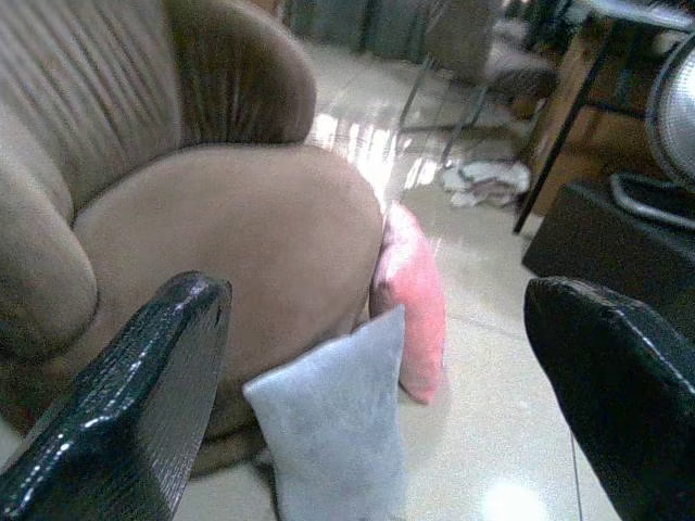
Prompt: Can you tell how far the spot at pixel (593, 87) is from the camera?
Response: 1.216 m

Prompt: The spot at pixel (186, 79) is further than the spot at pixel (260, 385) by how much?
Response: 0.342 m

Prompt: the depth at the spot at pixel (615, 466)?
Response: 0.074 m

